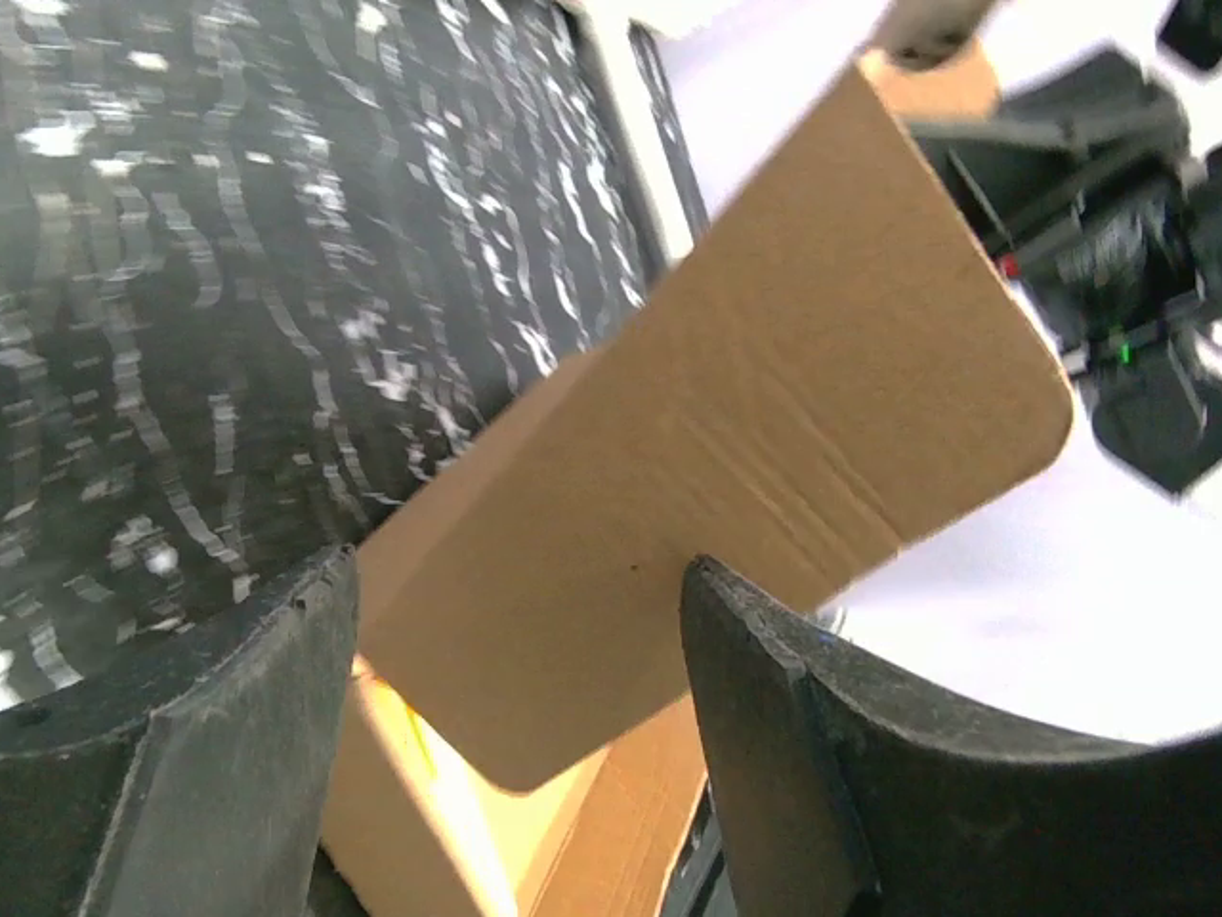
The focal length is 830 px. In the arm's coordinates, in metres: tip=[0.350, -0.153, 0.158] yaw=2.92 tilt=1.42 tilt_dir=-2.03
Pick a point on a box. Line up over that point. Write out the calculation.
Box: at (821, 400)
Spot straight below the gripper: (516, 564)
Error right in the picture ≈ 0.003 m
Error up in the picture ≈ 0.018 m
Picture right, in the arm's axes = (cos(yaw), sin(yaw)) = (cos(2.92), sin(2.92)) = (-0.976, 0.220)
Picture up, in the arm's axes = (-sin(yaw), cos(yaw)) = (-0.220, -0.976)
Move = error right * picture right + error up * picture up = 0.003 * (-0.976, 0.220) + 0.018 * (-0.220, -0.976) = (-0.007, -0.017) m
Goal = tip + move = (0.350, -0.153) + (-0.007, -0.017) = (0.343, -0.170) m
Distance to move = sqrt((-0.007)^2 + (-0.017)^2) = 0.018 m
Lined up before moving (within 0.02 m)? 0.018 < 0.02, so yes
